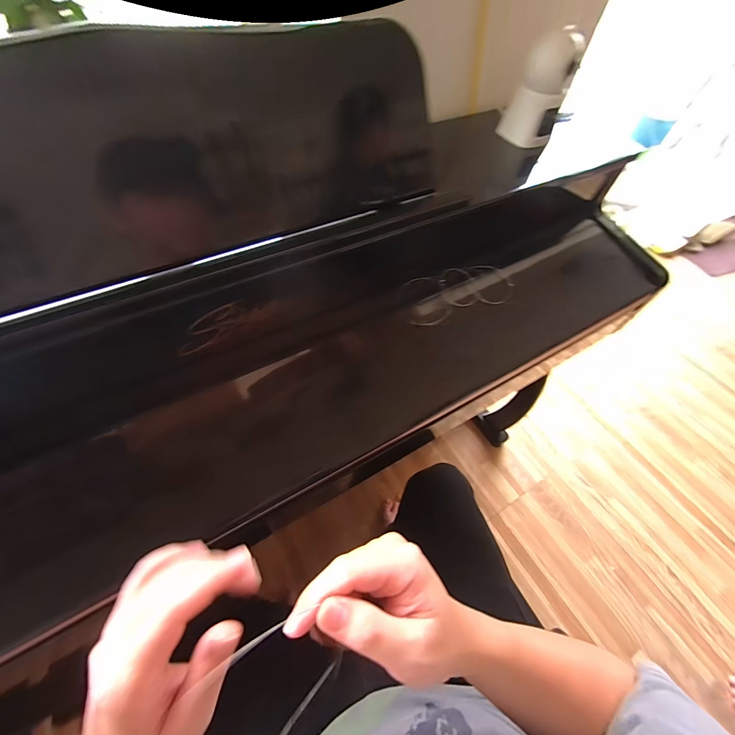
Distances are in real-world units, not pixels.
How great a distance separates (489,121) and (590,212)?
0.26m

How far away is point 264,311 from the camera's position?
0.39 meters

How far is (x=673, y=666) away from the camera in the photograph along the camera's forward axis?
2.954ft

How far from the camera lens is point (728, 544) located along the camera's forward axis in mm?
1050

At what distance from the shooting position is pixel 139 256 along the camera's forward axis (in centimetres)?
75.1

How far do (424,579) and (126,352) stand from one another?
428 millimetres

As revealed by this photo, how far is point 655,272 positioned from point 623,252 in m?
0.06

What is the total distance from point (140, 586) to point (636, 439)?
1.55 metres

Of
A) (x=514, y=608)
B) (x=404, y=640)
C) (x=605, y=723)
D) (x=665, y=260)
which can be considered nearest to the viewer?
(x=404, y=640)

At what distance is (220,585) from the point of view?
7.34 inches

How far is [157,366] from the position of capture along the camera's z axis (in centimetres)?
45.3

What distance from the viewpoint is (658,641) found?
0.92 metres

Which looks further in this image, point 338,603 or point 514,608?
point 514,608

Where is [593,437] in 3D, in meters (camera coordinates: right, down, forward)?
(0.821, 0.256, 1.214)

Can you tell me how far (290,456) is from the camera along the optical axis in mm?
1444

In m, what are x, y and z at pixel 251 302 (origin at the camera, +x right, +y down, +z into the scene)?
(-0.131, -0.073, 0.372)

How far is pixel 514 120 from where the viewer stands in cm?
51.8

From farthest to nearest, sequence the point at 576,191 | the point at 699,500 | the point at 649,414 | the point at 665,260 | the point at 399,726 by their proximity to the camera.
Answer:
1. the point at 665,260
2. the point at 649,414
3. the point at 699,500
4. the point at 576,191
5. the point at 399,726

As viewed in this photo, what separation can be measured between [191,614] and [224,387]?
46.71 inches

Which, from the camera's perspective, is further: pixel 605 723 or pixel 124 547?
pixel 124 547

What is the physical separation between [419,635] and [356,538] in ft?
3.07

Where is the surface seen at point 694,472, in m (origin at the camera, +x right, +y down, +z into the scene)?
(1.138, 0.364, 1.162)

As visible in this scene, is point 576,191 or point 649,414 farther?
point 649,414
